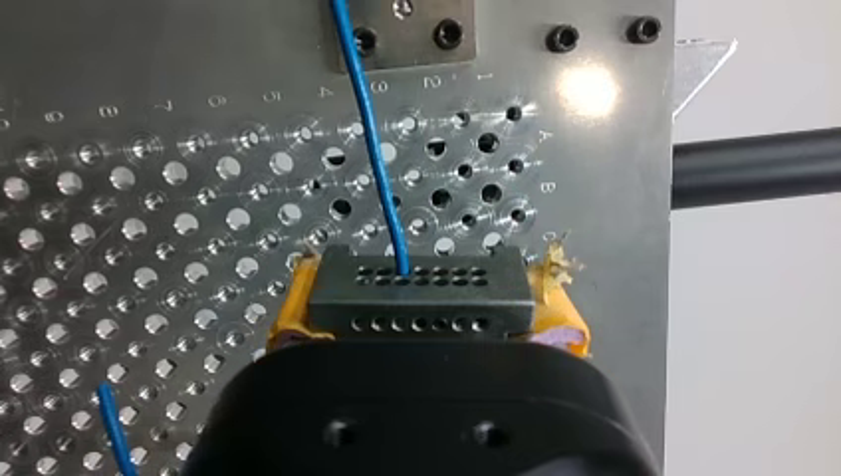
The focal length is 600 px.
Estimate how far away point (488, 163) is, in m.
0.248
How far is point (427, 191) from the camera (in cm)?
24.6
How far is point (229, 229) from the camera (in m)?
0.241
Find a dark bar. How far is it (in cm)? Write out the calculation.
Pixel: (762, 167)
Opposite edges: (753, 136), (759, 200)
Apparent size = √((759 − 753)² + (200 − 136)²) = 64 px
Actual size ≈ 3.0 cm
Distance from the camera = focal length × actual size ÷ apparent size = 600 × 3.0 ÷ 64 = 28.1 cm
